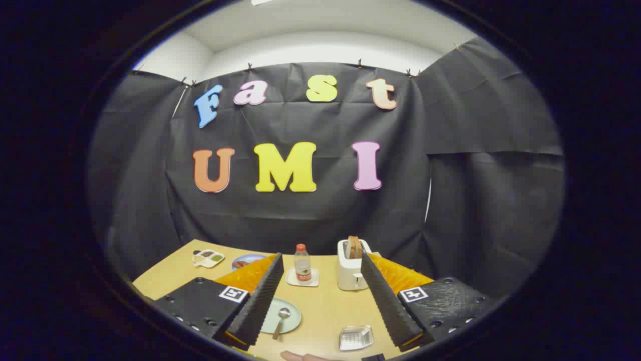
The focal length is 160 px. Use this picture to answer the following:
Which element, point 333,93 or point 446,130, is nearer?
point 446,130

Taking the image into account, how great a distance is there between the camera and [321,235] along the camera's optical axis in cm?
89.0

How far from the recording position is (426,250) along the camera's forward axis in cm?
79.7

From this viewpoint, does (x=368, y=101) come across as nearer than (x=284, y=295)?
No

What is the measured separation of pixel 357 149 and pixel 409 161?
1.113 ft

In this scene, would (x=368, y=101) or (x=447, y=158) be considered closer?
(x=447, y=158)

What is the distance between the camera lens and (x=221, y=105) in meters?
0.869

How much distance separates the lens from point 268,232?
34.34 inches

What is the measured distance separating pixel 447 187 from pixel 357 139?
626mm

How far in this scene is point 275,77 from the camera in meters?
0.900

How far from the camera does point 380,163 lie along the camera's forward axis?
899 mm

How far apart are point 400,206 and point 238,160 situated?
1.039m

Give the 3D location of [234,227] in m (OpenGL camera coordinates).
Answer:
(-0.563, -0.311, -0.856)

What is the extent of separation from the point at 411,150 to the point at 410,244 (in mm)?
707

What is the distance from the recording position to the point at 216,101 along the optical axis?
86.1 centimetres

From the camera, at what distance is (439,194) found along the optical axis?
2.553 ft

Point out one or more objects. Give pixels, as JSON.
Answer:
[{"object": "tabletop", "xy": [325, 306]}]

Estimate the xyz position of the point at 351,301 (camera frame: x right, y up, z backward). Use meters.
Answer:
(0.094, -0.482, -0.420)
